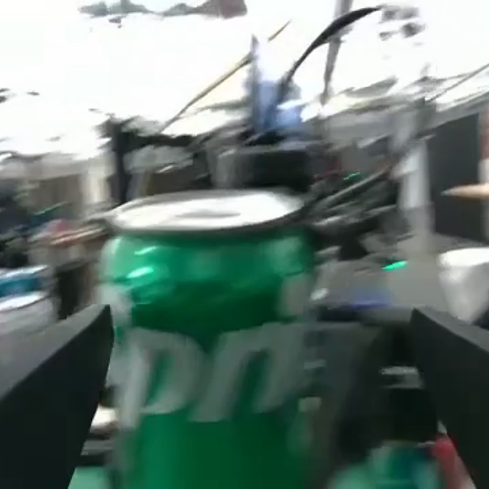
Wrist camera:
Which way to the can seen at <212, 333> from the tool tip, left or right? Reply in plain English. With respect to the fingers, the can seen at <212, 333> is located on the left.
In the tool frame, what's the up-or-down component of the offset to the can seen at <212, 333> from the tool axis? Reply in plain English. The TCP, moving up or down in the tool frame to center on the can seen at <212, 333>, needs to go 10 mm down.
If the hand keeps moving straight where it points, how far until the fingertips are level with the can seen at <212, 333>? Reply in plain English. The remaining forward travel before the fingers are even with the can seen at <212, 333> is 13 mm.
